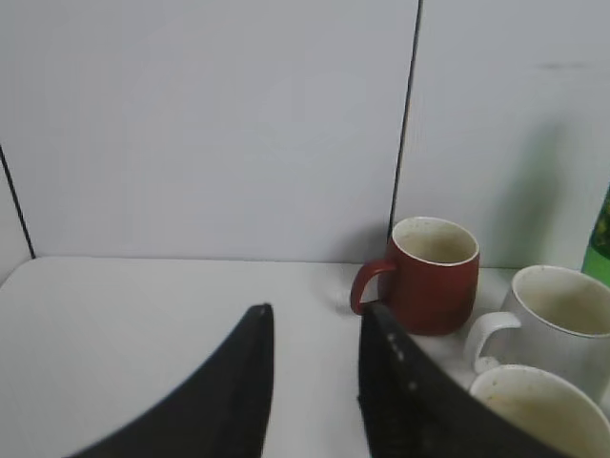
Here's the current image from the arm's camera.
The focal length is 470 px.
where's the bottle relative to the fingertips? xyz in inches, axes x right, y down, z forward
(9.8, 0.4, 11.3)
Write the position of the cup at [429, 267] relative to the camera as x, y, z, in inches, using the axes x right, y down, z forward.
(4.2, 1.8, 15.8)
